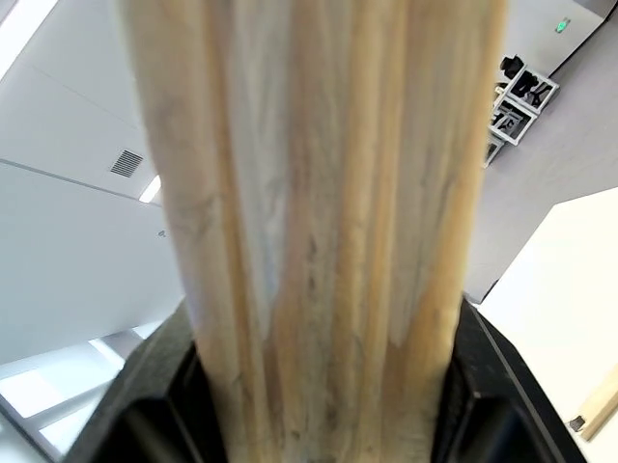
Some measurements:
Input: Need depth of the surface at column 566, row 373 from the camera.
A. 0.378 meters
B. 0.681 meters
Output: A
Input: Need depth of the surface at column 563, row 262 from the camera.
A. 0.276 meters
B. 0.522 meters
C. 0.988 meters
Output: B
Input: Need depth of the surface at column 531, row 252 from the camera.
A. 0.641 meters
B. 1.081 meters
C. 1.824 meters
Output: A
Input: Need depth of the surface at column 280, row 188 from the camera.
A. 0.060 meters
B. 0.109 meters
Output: A
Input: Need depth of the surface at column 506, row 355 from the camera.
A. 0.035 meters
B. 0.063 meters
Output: B
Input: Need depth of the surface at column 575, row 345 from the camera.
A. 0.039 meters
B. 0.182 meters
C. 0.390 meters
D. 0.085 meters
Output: C
